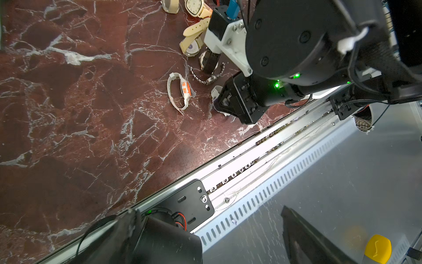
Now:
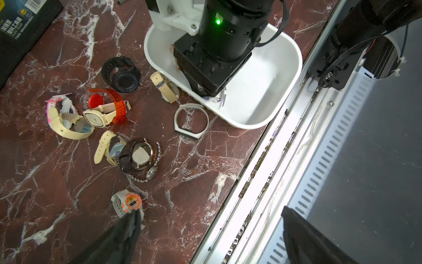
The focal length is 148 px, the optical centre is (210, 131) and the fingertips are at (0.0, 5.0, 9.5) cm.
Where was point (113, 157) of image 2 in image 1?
[186, 47]
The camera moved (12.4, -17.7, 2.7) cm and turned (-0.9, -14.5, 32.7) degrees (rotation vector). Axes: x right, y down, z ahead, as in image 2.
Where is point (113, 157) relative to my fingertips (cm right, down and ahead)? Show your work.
Match in image 1: (186, 47)
Lens distortion: small
With the camera's turn undone = (186, 47) rotated by (0.9, 14.5, -32.7) degrees = (181, 63)
Shift in y = 63 - 157 = -94 px
Pixels from centre = 63 - 131 = -68 px
Depth = (focal length * move down - pixels from centre * move ahead) / shift = (148 * (-17.7) - (-68) * 2.7) / (-94) = (-2619.6 - (-183.6)) / (-94) = -2436 / (-94) = 25.9 cm
Right of the camera: about -17.1 cm
Down from the camera: about 4.3 cm
From the fingertips = (right, down, depth) - fingertips = (-17.1, 4.3, 25.9) - (0.0, 5.0, 9.5) = (-17.1, -0.7, 16.4) cm
Between the fingers? no
